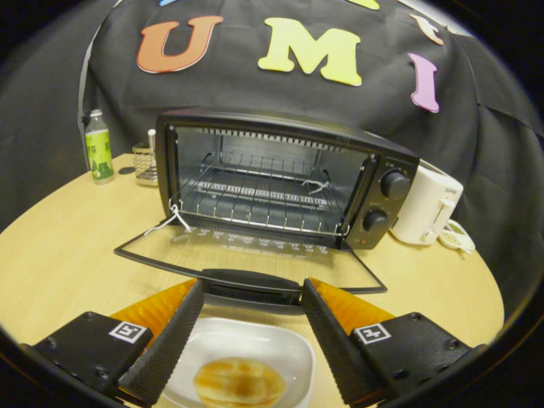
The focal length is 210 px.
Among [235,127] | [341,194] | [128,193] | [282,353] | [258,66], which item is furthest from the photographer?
[258,66]

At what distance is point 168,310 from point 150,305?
0.012 m

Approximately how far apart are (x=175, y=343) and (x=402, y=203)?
0.967 ft

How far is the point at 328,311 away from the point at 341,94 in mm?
664

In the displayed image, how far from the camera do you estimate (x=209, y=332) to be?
0.509 ft

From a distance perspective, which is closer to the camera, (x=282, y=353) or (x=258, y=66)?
(x=282, y=353)

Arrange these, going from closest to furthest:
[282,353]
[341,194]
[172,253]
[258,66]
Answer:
[282,353] < [172,253] < [341,194] < [258,66]

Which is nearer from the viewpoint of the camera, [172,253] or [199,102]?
[172,253]

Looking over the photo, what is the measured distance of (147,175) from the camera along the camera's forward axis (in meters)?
0.391

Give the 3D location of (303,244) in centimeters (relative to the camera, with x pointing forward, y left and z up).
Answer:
(31.9, -5.0, -7.3)

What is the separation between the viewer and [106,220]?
0.277 m

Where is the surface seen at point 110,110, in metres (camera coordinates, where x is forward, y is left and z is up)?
(0.496, 0.565, 0.392)

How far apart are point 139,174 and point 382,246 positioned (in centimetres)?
53.3

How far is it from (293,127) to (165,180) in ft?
0.574

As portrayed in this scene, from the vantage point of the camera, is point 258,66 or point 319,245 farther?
point 258,66

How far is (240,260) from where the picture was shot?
0.265 metres

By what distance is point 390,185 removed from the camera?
0.218 meters

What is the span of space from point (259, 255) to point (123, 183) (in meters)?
0.382

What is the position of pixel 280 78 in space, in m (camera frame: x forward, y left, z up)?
(0.514, -0.035, 0.429)

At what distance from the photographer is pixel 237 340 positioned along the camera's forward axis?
153 millimetres

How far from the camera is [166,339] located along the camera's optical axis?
0.064m

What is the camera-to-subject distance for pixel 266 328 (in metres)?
0.171

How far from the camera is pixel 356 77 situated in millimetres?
512
